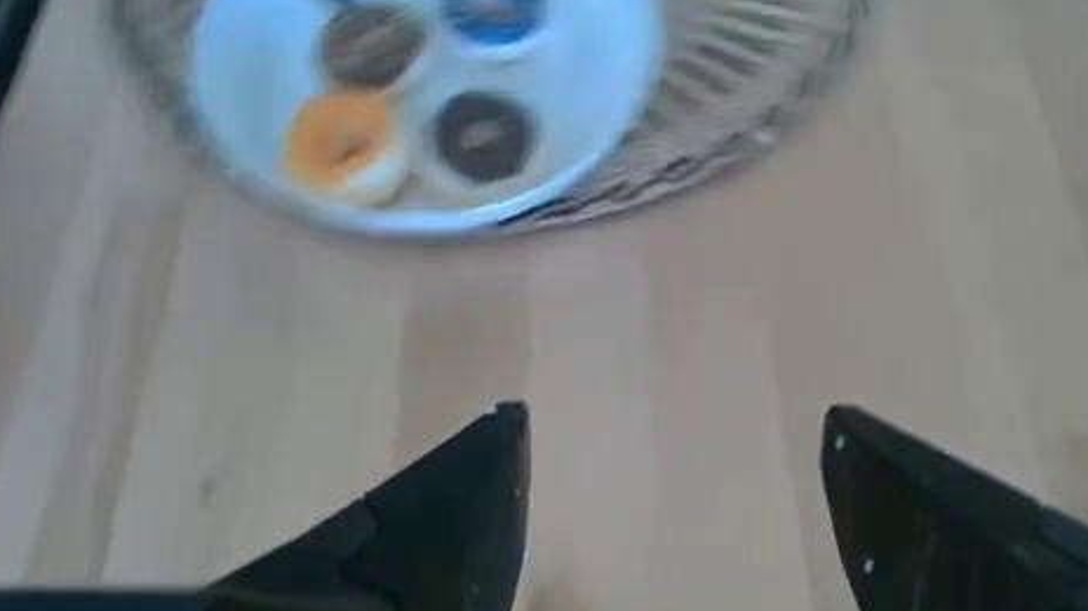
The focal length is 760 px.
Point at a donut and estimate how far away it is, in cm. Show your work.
Location: (346, 153)
Edges: (289, 131), (404, 156)
Apparent span = √((404 − 289)² + (156 − 131)²) = 118 px
Real span ≈ 4.6 cm
Depth = focal length × real span / apparent span = 760 × 4.6 / 118 = 29.6 cm
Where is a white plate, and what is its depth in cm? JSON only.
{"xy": [581, 81], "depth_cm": 33.6}
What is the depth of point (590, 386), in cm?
28.7
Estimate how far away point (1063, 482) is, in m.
0.274
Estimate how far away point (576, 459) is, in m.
0.275
